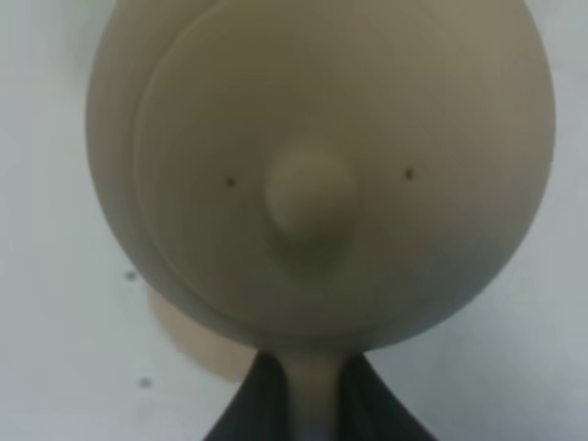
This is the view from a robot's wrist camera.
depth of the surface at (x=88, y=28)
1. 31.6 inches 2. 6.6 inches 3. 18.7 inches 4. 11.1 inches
4.
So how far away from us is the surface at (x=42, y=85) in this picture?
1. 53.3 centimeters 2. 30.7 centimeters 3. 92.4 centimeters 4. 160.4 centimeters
2.
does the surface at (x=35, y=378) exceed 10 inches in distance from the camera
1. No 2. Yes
2.
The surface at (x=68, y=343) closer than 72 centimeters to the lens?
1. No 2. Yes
2.
